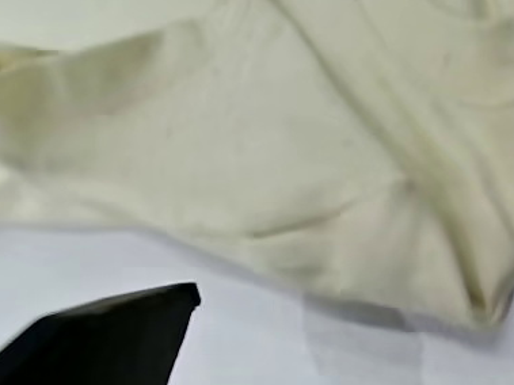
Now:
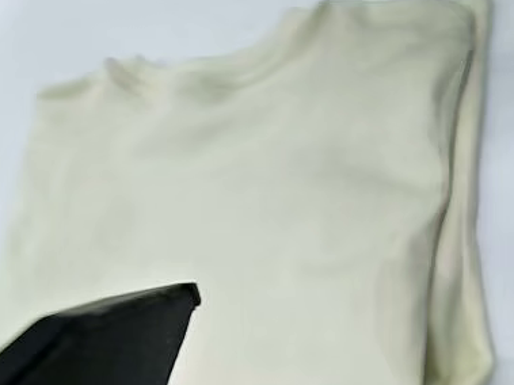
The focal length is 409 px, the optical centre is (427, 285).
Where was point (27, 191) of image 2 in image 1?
out of view
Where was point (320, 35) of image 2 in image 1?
out of view
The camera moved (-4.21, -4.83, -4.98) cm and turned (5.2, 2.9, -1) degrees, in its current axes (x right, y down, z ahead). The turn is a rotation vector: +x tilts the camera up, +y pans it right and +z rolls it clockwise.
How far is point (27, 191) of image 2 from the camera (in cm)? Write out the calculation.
Match in image 1: out of view, so can't triangulate
Estimated depth ≈ 33.2 cm
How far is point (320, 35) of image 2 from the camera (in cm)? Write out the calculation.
Match in image 1: out of view, so can't triangulate
Estimated depth ≈ 27.0 cm
